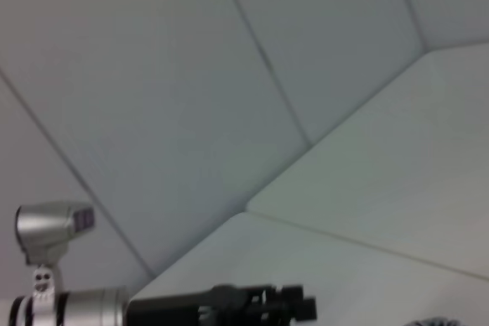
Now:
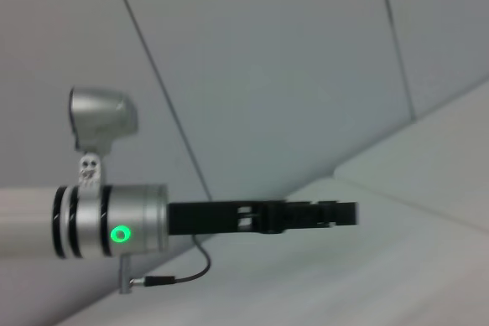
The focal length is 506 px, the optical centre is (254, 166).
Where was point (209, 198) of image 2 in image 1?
[136, 256]
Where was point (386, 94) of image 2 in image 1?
[279, 129]
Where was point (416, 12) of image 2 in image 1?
[290, 54]
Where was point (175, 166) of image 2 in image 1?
[98, 234]
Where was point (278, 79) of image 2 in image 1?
[178, 136]
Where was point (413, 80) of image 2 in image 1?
[301, 113]
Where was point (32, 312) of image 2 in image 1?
out of view
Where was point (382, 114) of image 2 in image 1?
[280, 147]
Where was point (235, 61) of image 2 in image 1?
[135, 129]
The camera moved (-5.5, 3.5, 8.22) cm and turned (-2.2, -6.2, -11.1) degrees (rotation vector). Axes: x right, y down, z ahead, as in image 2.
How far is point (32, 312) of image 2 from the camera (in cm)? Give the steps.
In image 1: out of view, so can't triangulate
Estimated depth ≈ 68.9 cm
